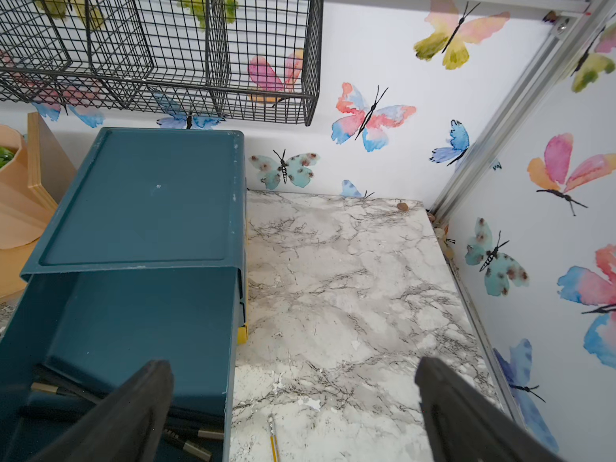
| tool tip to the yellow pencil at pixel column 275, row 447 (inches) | 13 |
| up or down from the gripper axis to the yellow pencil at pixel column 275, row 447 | down |
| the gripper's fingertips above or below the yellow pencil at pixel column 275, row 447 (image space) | above |
